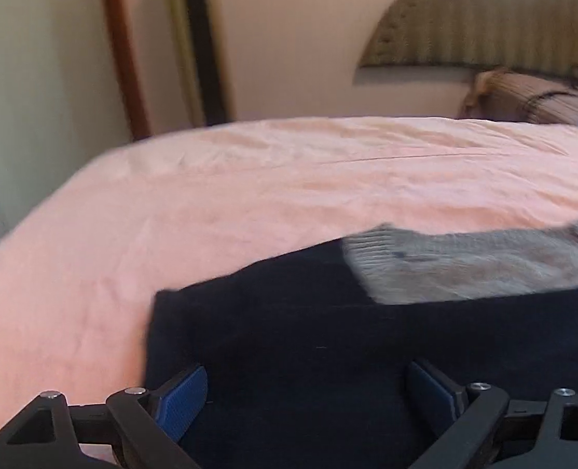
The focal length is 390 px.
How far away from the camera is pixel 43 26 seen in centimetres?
71.3

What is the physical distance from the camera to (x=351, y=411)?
12.7 cm

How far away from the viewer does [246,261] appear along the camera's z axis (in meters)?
0.23

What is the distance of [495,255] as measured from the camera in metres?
0.20

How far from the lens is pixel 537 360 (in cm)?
13.4

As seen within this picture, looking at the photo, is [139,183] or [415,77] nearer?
[139,183]

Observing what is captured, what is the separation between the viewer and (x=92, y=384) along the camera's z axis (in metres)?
0.15

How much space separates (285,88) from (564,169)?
0.98 metres

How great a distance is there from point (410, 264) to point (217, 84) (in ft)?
2.98

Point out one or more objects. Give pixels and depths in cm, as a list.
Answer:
- sweater (415,346): 14.9 cm
- pink bedsheet (260,191): 30.9 cm

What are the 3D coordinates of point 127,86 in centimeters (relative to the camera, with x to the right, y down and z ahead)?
(-53.6, -50.1, 114.9)

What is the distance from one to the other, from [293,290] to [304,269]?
0.76 inches

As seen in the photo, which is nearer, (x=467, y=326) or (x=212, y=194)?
(x=467, y=326)

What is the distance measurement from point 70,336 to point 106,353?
3.2 cm

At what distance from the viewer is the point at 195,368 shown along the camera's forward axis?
0.13 m

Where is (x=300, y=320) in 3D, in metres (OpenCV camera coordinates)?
(0.005, 0.037, 0.165)

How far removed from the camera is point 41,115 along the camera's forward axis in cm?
73.5

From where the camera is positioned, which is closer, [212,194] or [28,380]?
[28,380]
